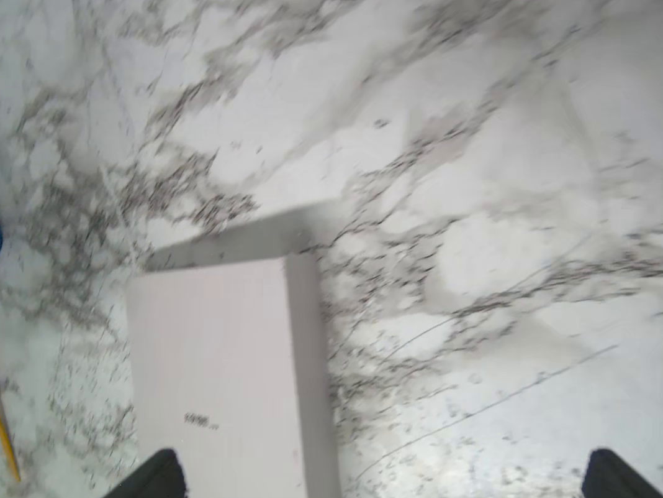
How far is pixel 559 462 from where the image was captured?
0.208 metres

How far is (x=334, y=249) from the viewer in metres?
0.284

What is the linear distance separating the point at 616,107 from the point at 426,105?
0.333ft

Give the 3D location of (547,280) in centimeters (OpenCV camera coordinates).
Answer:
(11.6, 1.5, 20.9)

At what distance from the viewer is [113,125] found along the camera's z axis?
1.356 ft

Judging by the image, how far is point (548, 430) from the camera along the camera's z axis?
211mm

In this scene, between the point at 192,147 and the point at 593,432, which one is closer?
the point at 593,432

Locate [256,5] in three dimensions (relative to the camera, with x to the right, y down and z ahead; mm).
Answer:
(-52, -167, 315)

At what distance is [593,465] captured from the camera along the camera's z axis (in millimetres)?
87

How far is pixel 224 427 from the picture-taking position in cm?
28.9

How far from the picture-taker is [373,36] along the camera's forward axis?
262 mm

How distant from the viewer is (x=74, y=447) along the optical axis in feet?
1.508

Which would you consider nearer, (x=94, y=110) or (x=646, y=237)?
(x=646, y=237)

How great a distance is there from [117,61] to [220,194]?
0.173m

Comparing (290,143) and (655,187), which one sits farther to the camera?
(290,143)

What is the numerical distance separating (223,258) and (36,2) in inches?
14.12

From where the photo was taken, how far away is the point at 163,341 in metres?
0.327

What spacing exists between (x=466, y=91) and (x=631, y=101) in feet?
0.274

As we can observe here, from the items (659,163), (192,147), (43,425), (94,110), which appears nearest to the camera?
(659,163)

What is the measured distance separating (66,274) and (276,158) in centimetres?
28.5

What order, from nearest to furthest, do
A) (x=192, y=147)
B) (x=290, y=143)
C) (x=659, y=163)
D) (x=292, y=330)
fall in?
(x=659, y=163)
(x=292, y=330)
(x=290, y=143)
(x=192, y=147)

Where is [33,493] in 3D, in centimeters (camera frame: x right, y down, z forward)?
(-31.9, 24.8, 50.7)
